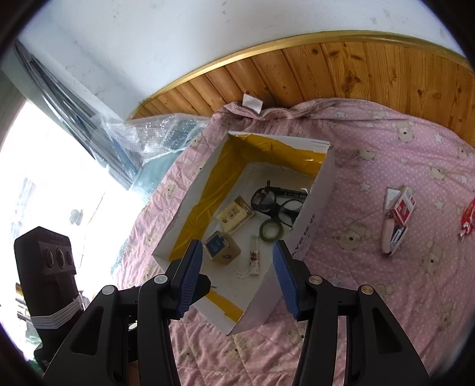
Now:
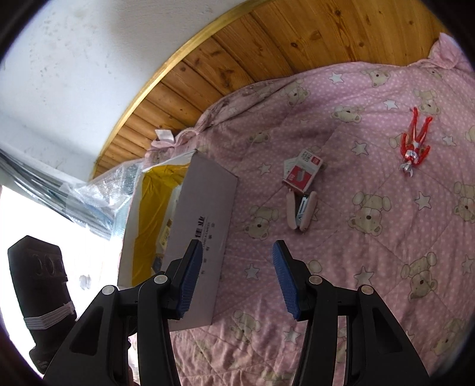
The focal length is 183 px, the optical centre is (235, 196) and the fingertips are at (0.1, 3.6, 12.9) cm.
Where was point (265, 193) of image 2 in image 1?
[363, 210]
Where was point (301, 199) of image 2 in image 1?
[397, 229]
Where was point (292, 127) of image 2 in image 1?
[396, 161]
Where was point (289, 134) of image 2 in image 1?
[393, 165]
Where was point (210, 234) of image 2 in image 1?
[310, 233]
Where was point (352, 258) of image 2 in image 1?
[414, 289]
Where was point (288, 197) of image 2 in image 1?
[389, 224]
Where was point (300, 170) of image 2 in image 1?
[404, 205]
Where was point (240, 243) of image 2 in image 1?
[326, 249]
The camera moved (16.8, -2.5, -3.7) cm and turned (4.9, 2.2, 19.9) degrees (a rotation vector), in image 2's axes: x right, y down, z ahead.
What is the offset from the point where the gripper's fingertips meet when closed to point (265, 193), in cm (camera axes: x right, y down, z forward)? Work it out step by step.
Match in image 1: (363, 210)
Lens distortion: too large to triangulate
Estimated depth ≈ 32.0 cm
Right of the camera ≈ 5.4 cm
Down from the camera ≈ -0.6 cm
Offset = (right, down, depth) - fingertips = (5.4, -0.6, 32.0) - (0.1, 3.6, 12.9) = (5.3, -4.2, 19.1) cm
Is that point where the fingertips would close? no
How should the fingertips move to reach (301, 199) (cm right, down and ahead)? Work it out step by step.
Match in image 1: (397, 229)
Lens distortion: too large to triangulate
Estimated depth ≈ 25.5 cm
Right of the camera ≈ 9.7 cm
Down from the camera ≈ 0.4 cm
Offset = (right, down, depth) - fingertips = (9.7, 0.4, 25.5) - (0.1, 3.6, 12.9) = (9.6, -3.2, 12.6) cm
Is that point where the fingertips would close? no
